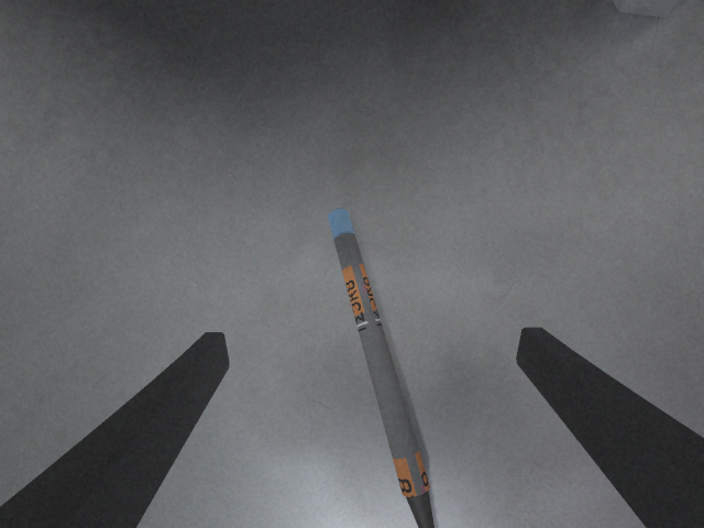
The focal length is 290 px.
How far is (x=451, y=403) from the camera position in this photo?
121 mm

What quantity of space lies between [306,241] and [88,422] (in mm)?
138

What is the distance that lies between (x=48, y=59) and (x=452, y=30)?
319 millimetres

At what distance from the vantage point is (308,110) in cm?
18.1

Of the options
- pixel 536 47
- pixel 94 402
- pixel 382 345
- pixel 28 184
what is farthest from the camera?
pixel 28 184

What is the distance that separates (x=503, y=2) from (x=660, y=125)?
0.119 meters

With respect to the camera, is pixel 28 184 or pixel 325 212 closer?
pixel 325 212

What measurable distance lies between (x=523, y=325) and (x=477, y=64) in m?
0.152

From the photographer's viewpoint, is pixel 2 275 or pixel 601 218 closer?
pixel 601 218

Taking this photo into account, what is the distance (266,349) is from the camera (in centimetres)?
14.0

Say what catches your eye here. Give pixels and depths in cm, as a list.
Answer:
- pen (382, 372): 11.9 cm

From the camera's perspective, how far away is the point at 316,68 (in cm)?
19.1

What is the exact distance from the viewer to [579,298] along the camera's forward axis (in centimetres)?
12.6

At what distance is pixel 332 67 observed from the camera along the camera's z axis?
0.621ft

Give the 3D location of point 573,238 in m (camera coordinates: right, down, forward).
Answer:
(0.102, -0.012, 0.134)

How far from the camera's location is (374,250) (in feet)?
0.482

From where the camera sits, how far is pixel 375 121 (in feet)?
0.561

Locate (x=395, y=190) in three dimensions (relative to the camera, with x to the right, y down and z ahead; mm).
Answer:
(23, -39, 155)
